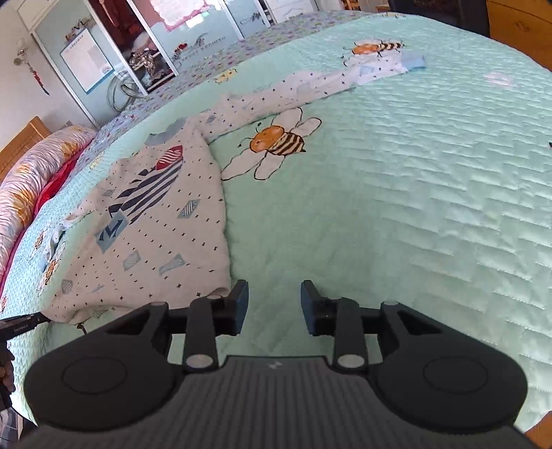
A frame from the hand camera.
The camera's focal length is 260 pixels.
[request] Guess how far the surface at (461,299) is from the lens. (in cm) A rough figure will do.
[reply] 12
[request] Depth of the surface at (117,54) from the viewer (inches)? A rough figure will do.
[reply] 65
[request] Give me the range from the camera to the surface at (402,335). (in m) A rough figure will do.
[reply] 0.06
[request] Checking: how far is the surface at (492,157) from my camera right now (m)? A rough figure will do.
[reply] 0.16
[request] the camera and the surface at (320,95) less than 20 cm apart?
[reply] No.
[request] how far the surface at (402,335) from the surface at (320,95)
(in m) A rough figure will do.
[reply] 0.35
